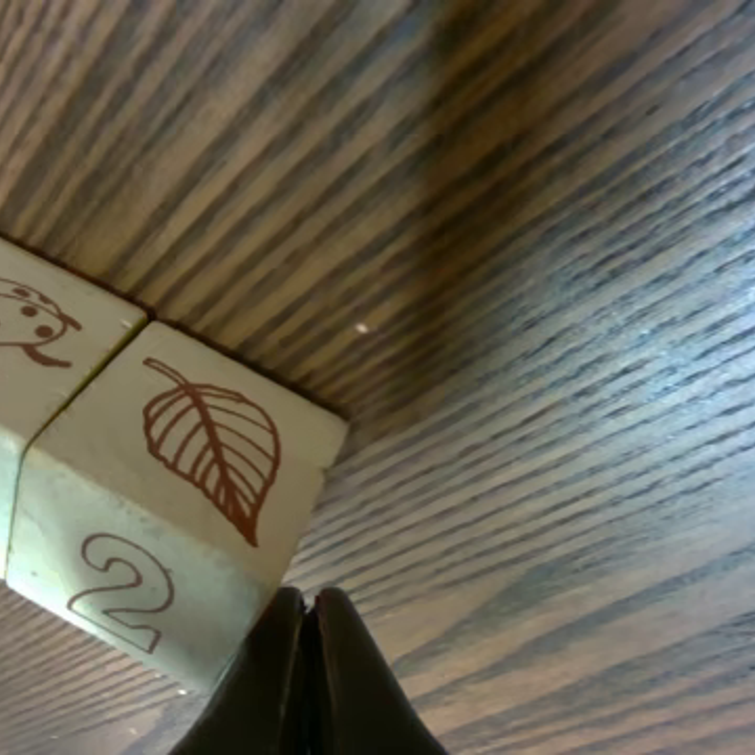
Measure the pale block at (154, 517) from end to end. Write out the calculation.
Real size ≈ 4.0 cm
Endpoints: (93, 632), (236, 363)
Size in the image = √((236 - 93)² + (632 - 363)²) = 305 px
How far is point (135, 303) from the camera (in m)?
0.095
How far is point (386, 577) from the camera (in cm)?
11.3
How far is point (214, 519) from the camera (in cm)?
7.8
